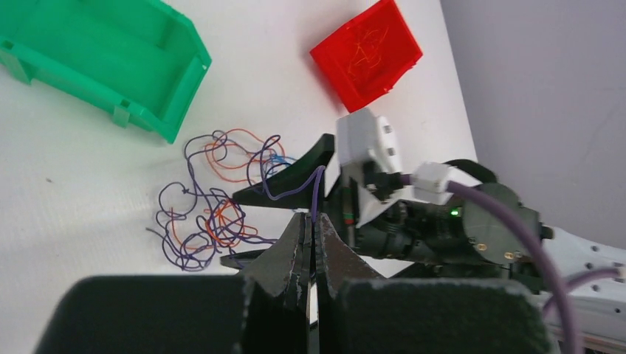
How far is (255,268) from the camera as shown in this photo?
0.081 metres

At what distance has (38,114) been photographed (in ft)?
1.058

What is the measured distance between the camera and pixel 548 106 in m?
0.694

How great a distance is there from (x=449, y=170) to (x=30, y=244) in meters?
0.387

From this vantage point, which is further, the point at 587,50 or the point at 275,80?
the point at 587,50

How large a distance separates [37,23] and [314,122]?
13.87 inches

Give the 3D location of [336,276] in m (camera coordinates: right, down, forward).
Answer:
(0.005, 0.022, 0.074)

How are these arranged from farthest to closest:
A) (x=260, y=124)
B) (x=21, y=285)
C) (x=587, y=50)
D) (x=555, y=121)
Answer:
(x=555, y=121) > (x=587, y=50) > (x=260, y=124) > (x=21, y=285)

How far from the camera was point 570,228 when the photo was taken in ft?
2.390

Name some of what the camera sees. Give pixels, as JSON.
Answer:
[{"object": "purple strand", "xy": [316, 194]}]

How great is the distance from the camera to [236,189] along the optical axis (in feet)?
1.430

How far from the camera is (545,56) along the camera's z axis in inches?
26.42

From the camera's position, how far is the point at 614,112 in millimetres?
617

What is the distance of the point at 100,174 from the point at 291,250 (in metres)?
0.343

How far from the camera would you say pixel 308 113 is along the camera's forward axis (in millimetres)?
517

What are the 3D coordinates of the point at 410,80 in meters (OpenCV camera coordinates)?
(0.204, -0.214, 0.671)

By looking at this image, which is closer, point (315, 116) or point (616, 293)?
point (616, 293)

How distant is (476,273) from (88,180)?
399 mm
